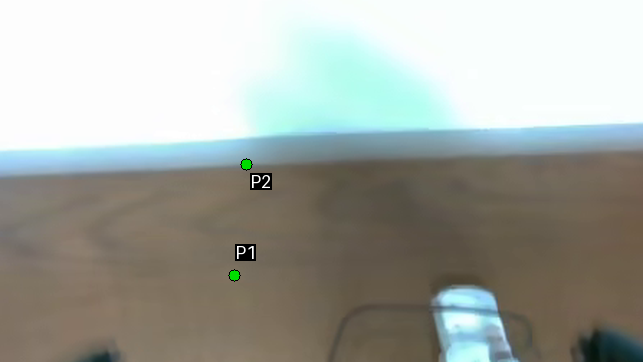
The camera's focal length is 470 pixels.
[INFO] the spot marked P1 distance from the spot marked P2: 136 millimetres
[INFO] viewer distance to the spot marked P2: 559 millimetres
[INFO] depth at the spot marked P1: 496 millimetres
